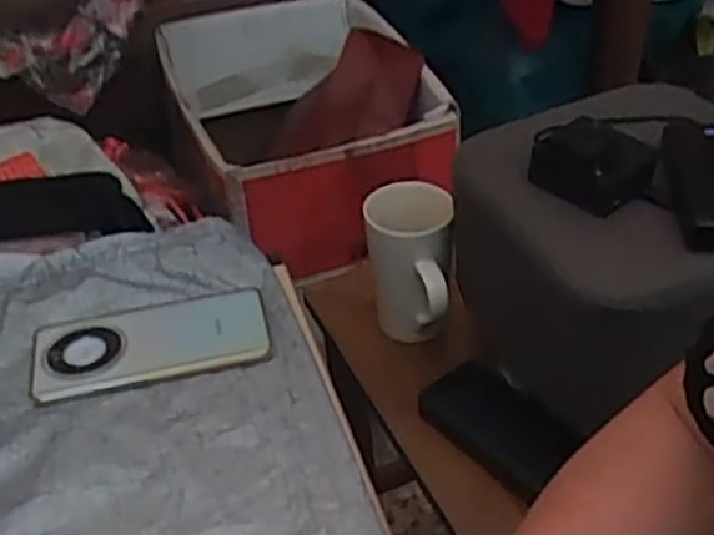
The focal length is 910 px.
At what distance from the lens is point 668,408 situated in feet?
1.384

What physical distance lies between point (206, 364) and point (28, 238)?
39.8cm

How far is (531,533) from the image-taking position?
0.368 metres

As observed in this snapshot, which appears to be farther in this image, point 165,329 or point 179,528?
point 165,329

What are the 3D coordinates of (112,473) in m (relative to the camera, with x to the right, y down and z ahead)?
(-0.148, 0.125, 0.566)

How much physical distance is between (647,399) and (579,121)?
0.388 meters

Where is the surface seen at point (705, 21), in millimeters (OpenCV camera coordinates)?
(771, -543, 1969)

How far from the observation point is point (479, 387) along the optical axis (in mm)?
836

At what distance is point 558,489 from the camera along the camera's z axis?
1.281 ft

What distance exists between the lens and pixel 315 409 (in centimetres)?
60.6

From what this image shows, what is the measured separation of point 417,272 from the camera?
85.6 cm

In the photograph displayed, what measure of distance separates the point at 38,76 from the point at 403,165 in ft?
1.697

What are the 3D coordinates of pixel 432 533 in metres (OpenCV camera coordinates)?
(0.103, 0.362, 1.241)

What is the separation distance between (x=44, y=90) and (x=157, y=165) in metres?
0.200

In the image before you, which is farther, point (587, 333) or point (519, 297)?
point (519, 297)

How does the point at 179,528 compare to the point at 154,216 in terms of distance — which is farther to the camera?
the point at 154,216

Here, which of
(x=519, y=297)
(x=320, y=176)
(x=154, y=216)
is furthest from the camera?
(x=320, y=176)

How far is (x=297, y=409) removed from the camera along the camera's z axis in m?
0.606

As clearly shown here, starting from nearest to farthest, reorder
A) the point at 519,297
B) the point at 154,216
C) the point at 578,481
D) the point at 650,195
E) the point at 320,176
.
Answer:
the point at 578,481 < the point at 650,195 < the point at 519,297 < the point at 154,216 < the point at 320,176

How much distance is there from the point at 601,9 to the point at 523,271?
1.249 m

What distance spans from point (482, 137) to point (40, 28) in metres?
0.672

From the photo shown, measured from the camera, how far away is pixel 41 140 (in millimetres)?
1133

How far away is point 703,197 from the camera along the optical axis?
2.599 ft
